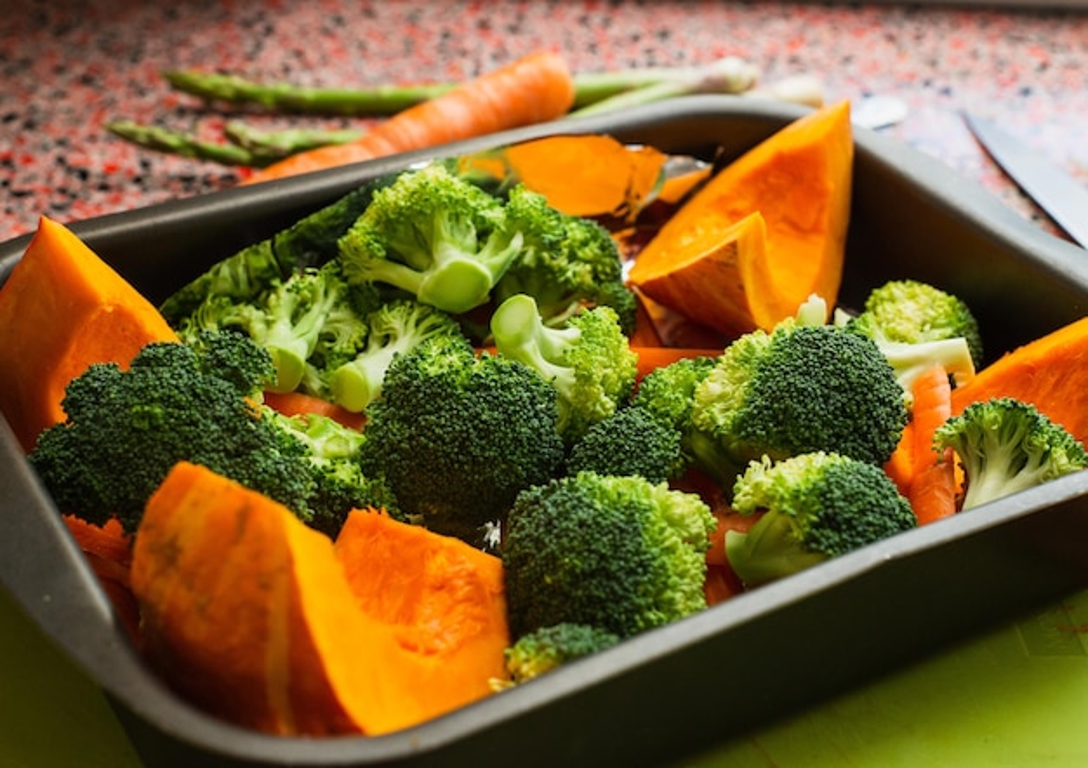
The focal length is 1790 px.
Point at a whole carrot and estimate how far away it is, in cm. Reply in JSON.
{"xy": [454, 115], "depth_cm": 69.1}
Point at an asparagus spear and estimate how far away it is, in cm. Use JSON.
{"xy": [414, 94], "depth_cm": 74.2}
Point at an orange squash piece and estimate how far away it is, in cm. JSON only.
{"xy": [277, 619], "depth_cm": 39.3}
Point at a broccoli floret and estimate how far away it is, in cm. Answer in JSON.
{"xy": [169, 431], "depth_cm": 45.5}
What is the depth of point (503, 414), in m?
0.485
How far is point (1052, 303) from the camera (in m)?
0.528
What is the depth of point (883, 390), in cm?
49.2
